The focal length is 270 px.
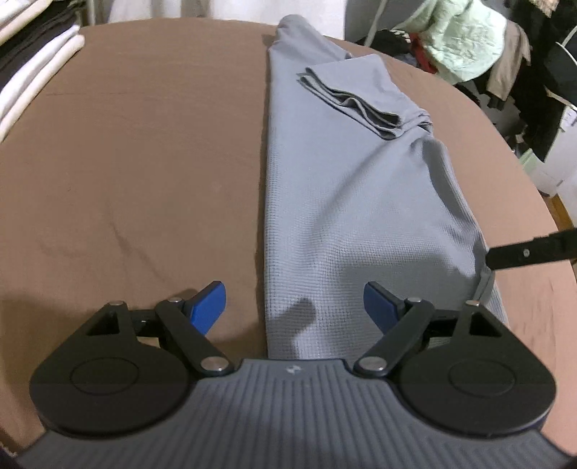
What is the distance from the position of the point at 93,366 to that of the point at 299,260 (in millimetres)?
162

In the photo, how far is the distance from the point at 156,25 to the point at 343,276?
2.328 feet

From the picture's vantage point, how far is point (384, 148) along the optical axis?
0.316 metres

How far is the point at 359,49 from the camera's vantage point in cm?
54.0

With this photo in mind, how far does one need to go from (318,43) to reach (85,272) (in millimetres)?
515

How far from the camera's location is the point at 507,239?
0.322m

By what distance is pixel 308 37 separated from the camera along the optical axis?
1.368 ft

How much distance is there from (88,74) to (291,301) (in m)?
0.478

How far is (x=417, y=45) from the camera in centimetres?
84.8

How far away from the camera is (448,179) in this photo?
0.300 metres

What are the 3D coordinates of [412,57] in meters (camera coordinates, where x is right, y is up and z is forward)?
(0.521, 0.754, 0.877)

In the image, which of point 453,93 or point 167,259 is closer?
point 167,259

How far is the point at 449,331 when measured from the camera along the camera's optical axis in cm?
8.3

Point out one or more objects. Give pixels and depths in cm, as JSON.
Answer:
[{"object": "brown table", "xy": [144, 162], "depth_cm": 22.2}, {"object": "grey shirt", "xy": [346, 202], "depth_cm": 24.5}]

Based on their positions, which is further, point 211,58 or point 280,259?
point 211,58

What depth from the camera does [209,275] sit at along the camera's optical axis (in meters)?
0.182

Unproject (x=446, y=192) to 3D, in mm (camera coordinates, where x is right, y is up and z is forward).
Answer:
(197, 52, 295)

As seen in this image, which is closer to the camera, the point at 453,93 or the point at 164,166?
the point at 164,166
